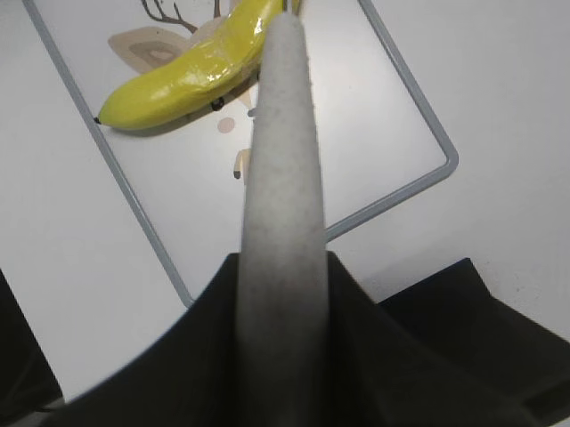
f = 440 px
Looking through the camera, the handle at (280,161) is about 94 mm away.
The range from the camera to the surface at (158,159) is 321 mm.
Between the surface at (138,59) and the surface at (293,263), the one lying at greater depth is the surface at (138,59).
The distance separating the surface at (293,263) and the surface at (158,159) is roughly 258 mm.
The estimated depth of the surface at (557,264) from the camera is 294 mm.
